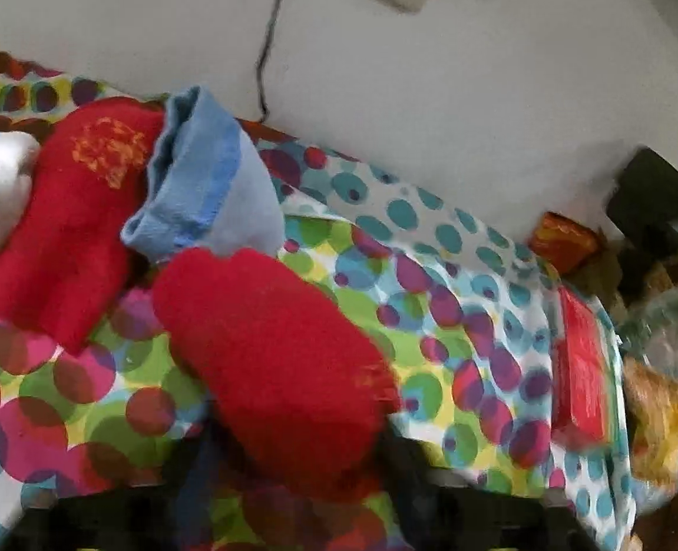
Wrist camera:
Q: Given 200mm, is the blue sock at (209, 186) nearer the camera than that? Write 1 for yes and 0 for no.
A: 1
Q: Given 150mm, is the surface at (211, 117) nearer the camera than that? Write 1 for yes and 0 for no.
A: 1
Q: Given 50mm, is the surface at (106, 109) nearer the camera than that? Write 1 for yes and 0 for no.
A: 0
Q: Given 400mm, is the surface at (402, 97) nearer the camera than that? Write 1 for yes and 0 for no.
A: 1
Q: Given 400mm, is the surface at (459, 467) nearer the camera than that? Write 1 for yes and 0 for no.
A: 1
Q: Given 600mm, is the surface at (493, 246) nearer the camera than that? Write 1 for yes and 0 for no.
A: 1
